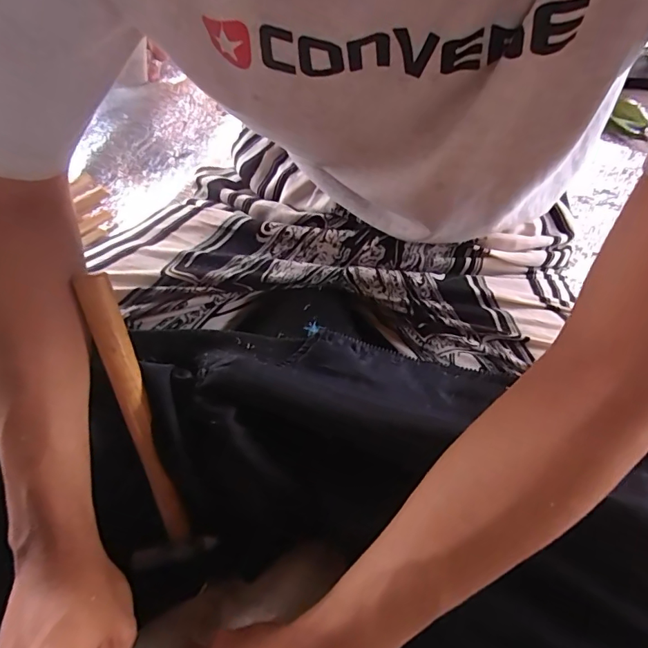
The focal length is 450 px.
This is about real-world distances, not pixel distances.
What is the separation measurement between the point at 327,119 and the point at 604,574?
0.332m

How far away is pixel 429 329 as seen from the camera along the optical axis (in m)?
0.400

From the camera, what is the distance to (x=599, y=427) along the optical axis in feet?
0.776

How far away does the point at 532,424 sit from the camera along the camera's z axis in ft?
0.843

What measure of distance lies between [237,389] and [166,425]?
64mm

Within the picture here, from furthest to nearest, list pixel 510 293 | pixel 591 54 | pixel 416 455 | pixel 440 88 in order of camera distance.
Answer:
pixel 510 293, pixel 416 455, pixel 440 88, pixel 591 54

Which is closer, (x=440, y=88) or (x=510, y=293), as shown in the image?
(x=440, y=88)

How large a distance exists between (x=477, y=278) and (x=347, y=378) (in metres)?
0.145

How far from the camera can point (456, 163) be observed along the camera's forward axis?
265 millimetres

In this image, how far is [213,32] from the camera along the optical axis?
24.3 cm

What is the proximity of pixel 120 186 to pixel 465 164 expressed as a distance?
0.570 metres

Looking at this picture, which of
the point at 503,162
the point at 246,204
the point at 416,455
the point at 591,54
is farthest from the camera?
the point at 246,204

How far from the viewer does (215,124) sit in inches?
29.60

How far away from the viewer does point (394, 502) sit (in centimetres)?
33.7

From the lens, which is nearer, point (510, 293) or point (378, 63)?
point (378, 63)

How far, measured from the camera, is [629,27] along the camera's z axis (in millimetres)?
184

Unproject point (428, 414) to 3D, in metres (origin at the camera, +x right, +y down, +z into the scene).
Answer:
(0.083, 0.072, 0.361)

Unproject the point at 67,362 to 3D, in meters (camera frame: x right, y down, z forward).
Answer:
(-0.186, 0.028, 0.329)

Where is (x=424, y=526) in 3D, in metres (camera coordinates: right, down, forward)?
(0.063, 0.127, 0.284)

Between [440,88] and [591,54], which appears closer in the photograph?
[591,54]

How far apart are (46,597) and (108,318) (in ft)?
0.611

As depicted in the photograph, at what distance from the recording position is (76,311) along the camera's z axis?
1.106 ft

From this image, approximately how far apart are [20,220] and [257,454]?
234 mm
